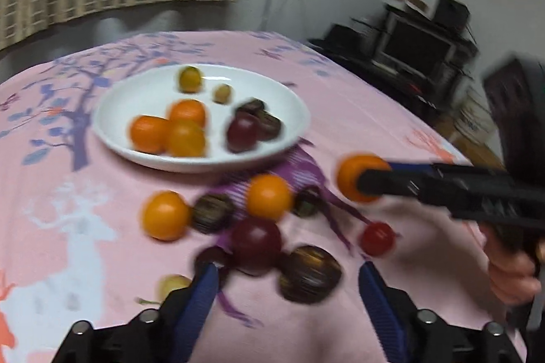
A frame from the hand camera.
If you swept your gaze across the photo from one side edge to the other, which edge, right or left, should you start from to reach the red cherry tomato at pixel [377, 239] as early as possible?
right
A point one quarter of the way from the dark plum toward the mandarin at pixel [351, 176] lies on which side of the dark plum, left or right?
right
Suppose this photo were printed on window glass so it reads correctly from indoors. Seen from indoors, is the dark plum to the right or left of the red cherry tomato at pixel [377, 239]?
left
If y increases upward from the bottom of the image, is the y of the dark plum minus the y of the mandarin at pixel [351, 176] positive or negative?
negative
